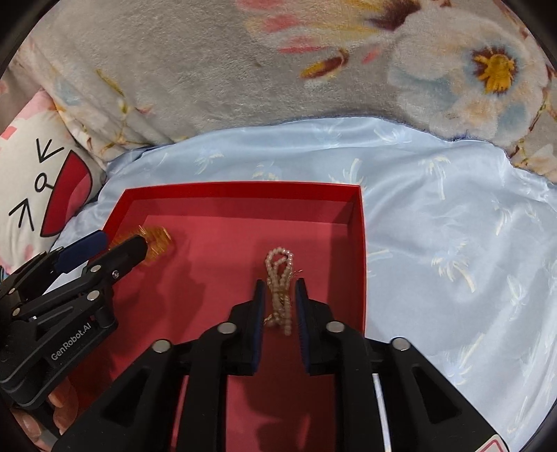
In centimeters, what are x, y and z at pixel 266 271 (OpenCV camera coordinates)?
(-1.1, 3.1, 17.5)

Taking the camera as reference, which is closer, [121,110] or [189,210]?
[189,210]

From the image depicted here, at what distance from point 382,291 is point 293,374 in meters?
0.092

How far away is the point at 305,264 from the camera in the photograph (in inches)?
6.81

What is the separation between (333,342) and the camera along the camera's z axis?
67 millimetres

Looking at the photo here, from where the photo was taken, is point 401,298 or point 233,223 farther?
point 233,223

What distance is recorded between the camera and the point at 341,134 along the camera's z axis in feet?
0.712

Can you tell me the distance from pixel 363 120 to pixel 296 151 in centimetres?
8.9

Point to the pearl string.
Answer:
(279, 288)

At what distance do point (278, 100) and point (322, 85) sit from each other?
0.058 m

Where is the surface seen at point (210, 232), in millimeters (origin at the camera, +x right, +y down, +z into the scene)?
(-68, -1, 203)

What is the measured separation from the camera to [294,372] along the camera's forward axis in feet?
0.428

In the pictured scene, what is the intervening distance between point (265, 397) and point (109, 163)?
497 millimetres

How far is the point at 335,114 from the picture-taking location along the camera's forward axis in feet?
0.742

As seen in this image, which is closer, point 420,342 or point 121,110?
point 420,342

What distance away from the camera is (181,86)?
20.5 centimetres

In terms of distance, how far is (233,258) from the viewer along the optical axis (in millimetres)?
185

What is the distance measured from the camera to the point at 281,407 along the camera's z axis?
117 mm
